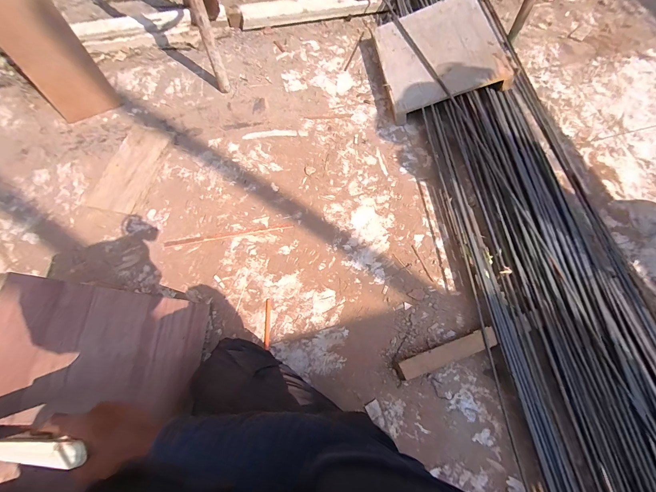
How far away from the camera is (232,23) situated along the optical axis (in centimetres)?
127.7

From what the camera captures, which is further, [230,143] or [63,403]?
[230,143]

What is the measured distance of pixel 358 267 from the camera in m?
0.922

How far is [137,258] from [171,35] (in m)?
0.974

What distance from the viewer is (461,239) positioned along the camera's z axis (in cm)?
93.1

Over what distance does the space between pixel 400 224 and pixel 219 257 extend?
59.9 centimetres

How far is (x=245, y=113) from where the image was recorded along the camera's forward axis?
113.2 centimetres

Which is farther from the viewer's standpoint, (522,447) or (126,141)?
(126,141)

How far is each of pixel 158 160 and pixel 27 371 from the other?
2.445 ft

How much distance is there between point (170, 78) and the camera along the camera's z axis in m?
1.190

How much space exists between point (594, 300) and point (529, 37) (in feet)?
4.109

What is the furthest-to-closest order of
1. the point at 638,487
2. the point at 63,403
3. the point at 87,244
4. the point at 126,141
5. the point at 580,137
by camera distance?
the point at 580,137 → the point at 126,141 → the point at 87,244 → the point at 638,487 → the point at 63,403

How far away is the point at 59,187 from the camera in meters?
1.001

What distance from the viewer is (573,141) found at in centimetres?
114.1

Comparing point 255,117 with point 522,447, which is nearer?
point 522,447

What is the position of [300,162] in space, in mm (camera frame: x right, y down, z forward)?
(-101, -304, 1054)

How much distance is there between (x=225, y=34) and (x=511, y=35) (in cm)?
125.3

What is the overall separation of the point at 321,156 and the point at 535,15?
1338 mm

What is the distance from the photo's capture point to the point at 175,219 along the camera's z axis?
0.961 metres

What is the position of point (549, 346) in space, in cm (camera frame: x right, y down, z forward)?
(59.4, 26.9, 78.0)

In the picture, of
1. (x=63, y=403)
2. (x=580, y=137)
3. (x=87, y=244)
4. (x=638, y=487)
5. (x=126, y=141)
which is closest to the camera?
(x=63, y=403)

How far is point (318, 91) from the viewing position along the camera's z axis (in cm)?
118.6

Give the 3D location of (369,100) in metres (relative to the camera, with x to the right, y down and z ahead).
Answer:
(0.169, -0.590, 1.176)
